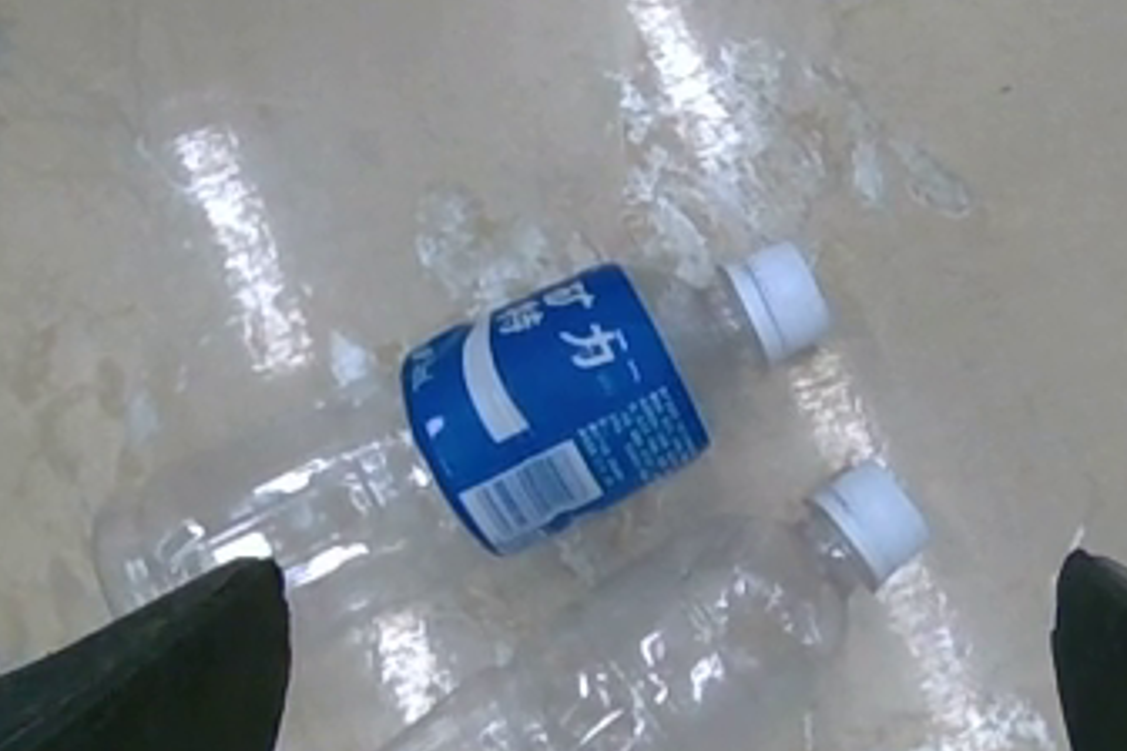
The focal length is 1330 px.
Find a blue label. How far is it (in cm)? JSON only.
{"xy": [555, 407], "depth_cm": 34.5}
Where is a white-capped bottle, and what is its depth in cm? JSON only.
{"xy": [561, 749], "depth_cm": 35.8}
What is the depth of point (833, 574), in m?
0.37
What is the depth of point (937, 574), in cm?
40.1
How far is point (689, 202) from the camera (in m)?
0.41
